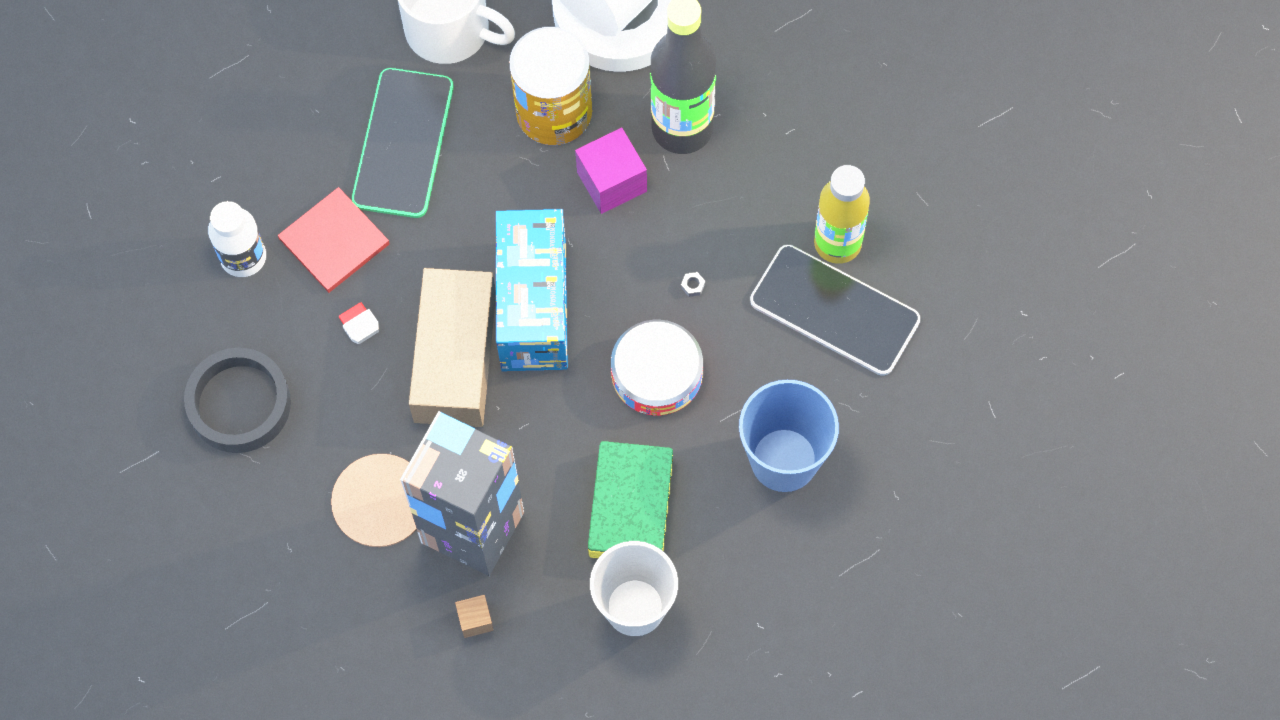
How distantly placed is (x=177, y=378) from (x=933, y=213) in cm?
73.1

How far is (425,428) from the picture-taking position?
7.546 feet

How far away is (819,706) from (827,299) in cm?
38.6

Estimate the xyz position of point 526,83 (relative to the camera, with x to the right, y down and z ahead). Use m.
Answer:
(-0.105, -0.256, 2.302)

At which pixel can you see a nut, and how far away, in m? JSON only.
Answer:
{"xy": [693, 278], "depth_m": 2.344}

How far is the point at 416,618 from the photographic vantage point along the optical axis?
2.236 meters

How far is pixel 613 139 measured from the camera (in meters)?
2.347

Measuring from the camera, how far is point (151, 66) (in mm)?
2435

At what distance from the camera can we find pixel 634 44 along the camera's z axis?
2399 millimetres

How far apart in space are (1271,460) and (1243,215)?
0.246 m

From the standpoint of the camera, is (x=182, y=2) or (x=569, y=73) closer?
(x=569, y=73)

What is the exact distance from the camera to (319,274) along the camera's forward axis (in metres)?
2.346

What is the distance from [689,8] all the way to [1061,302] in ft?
1.509

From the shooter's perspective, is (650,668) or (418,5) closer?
(650,668)

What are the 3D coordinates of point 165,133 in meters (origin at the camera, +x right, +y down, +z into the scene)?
(-0.460, -0.220, 2.409)

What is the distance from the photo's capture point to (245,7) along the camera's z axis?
2.457 m

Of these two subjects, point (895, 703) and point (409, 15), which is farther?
point (409, 15)

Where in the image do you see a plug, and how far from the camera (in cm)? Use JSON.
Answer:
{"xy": [359, 323], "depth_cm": 232.7}

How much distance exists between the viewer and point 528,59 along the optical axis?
2310mm
